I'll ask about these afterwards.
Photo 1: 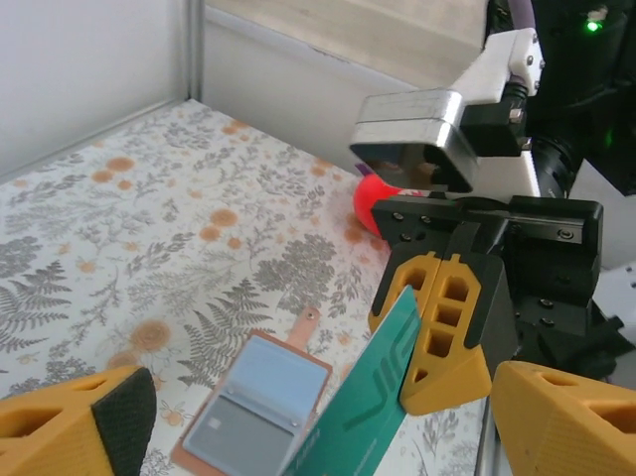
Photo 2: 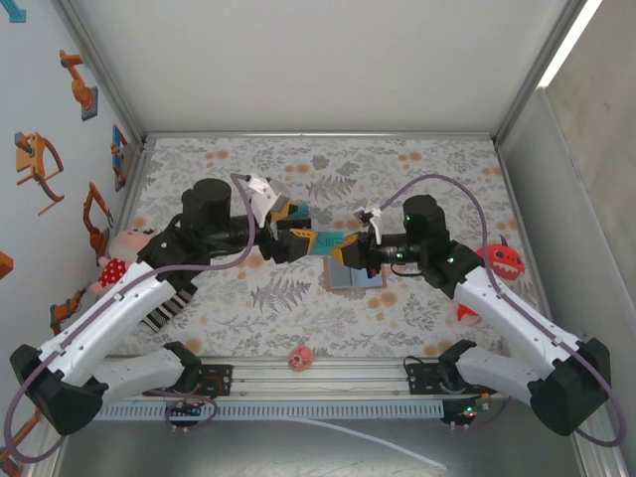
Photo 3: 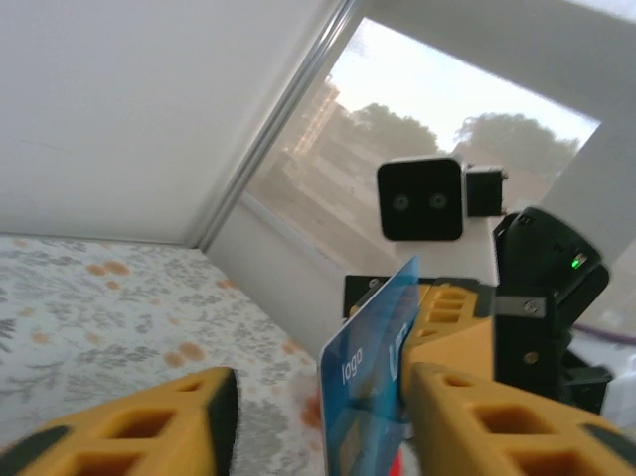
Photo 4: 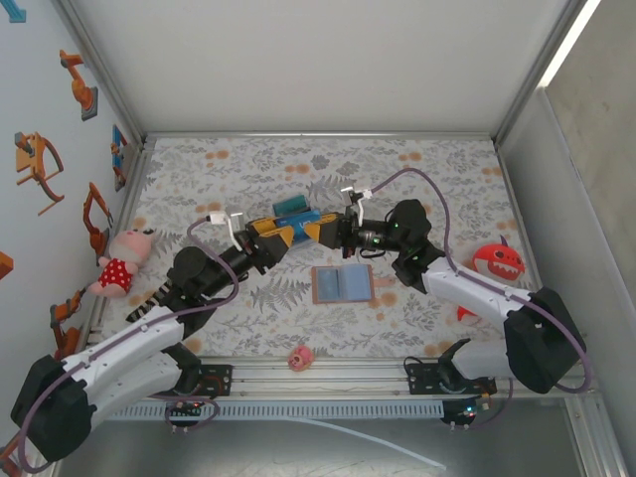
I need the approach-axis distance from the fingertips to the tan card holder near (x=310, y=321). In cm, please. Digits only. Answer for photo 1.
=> 33.0
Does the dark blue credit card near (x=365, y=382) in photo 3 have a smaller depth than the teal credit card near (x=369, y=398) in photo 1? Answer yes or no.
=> Yes
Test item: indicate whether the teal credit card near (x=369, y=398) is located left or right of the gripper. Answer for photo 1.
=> right
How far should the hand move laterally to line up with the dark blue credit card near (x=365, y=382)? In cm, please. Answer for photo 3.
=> 1.1 right
